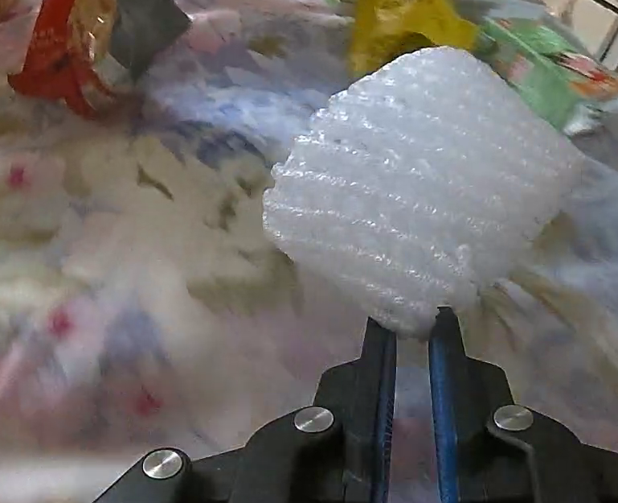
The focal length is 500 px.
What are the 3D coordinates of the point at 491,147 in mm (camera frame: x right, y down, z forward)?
(40, -23, 105)

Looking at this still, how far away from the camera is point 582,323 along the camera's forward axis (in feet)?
0.516

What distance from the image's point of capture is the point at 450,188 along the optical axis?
0.339 feet

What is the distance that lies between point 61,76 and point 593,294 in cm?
21.3

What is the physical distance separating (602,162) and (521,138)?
0.504ft

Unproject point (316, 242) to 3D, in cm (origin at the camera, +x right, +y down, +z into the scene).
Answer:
(0.2, -0.2, 11.2)

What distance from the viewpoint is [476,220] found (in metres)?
0.103

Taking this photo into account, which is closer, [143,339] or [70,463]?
[70,463]

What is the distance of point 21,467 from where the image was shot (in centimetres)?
9.5

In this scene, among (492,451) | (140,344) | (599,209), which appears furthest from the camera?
(599,209)

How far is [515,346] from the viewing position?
0.148 metres

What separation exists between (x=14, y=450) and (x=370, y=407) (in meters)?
0.085

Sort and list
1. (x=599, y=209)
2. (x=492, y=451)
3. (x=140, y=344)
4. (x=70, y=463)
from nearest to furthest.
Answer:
(x=492, y=451) < (x=70, y=463) < (x=140, y=344) < (x=599, y=209)

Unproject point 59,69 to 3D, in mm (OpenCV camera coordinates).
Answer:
(-94, -61, 158)

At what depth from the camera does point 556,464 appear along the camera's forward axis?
0.064 meters

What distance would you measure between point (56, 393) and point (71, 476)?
0.068ft

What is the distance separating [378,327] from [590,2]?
1.267 metres

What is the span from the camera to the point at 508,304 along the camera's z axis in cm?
15.8

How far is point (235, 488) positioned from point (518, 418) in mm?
47

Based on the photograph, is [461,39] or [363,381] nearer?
[363,381]

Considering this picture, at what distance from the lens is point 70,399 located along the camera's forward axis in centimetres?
10.9

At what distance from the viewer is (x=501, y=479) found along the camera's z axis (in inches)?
2.70
